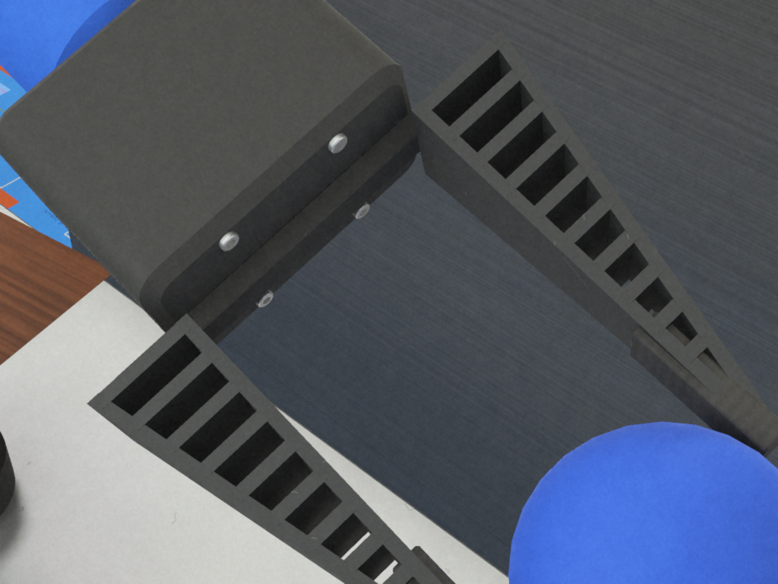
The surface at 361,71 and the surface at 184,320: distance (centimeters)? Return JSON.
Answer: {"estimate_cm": 7.0}
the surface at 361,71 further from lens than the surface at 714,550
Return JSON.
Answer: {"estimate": true}
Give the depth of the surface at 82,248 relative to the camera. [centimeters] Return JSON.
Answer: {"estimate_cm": 150.3}
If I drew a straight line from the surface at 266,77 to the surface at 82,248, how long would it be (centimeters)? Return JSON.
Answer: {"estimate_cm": 124.3}
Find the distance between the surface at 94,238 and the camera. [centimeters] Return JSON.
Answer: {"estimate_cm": 29.7}
